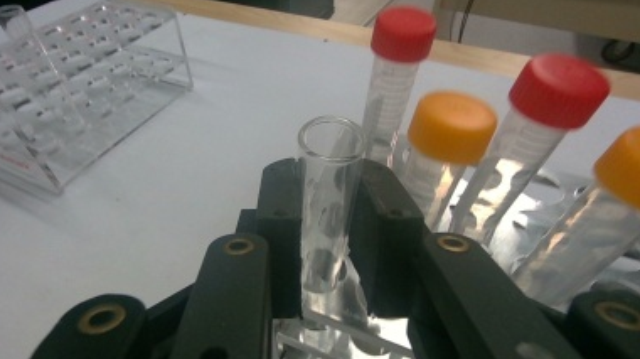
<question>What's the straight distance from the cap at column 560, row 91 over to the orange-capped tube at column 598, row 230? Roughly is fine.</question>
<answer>About 4 centimetres</answer>
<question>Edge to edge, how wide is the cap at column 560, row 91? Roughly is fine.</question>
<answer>About 2 centimetres</answer>
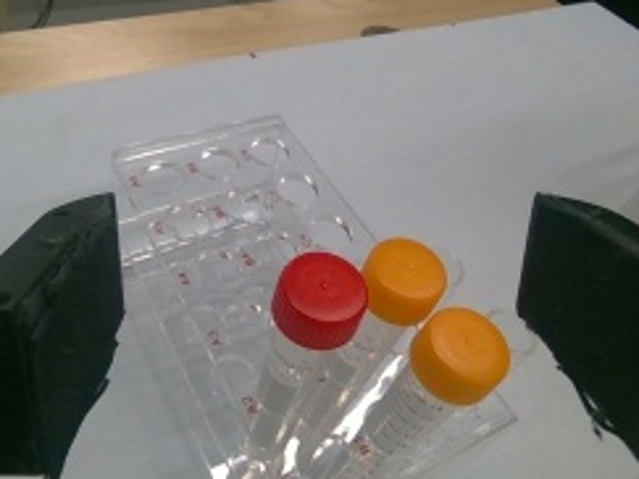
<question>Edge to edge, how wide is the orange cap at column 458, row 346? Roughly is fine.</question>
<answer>About 2 centimetres</answer>
